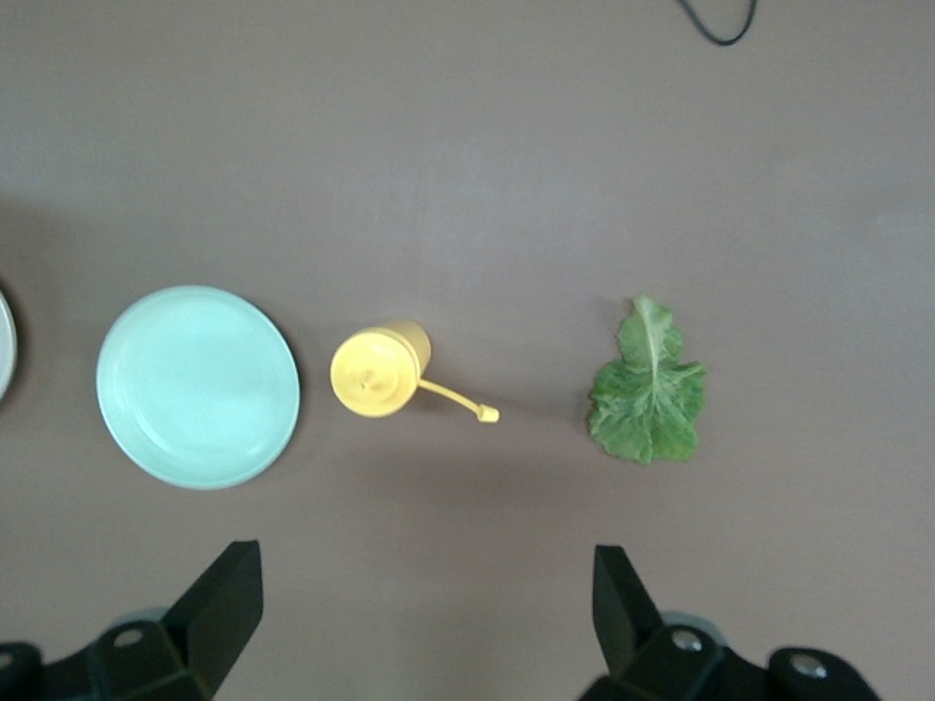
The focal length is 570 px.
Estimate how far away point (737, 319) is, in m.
0.568
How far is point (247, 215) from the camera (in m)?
0.556
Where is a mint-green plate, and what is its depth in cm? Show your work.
Pixel: (196, 368)
Edge pixels: (197, 286), (197, 488)
Size in pixels = 488 - 286 = 202 px
True size ≈ 20.1 cm
Depth = focal length · true size / size in pixels = 570 · 20.1 / 202 = 56.7 cm
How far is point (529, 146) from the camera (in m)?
0.549
